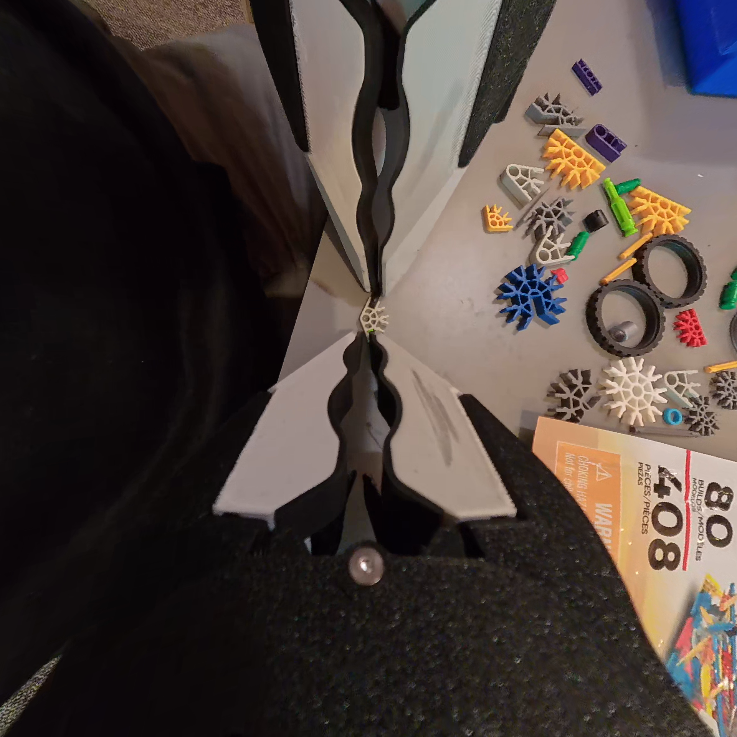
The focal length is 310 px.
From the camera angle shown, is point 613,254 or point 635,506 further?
point 613,254

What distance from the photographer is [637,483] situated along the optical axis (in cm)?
15.1

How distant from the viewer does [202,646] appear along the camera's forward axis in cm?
4.3

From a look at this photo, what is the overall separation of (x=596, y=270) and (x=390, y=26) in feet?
0.523

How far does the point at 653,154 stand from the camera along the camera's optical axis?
198 mm

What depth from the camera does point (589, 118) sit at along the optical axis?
19.5 cm

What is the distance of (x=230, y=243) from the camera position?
182mm

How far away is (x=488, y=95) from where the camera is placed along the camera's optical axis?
3.69 inches

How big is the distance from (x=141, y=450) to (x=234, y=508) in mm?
84

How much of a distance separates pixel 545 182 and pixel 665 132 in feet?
0.324

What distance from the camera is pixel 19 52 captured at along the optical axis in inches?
4.28

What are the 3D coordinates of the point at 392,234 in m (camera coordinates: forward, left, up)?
(0.129, -0.010, 0.056)

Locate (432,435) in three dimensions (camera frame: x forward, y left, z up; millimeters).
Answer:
(82, -17, -18)

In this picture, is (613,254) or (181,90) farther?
(181,90)

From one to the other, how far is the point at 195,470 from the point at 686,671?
24.2 centimetres

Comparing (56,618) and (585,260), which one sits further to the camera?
(585,260)

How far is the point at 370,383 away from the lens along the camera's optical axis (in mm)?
157
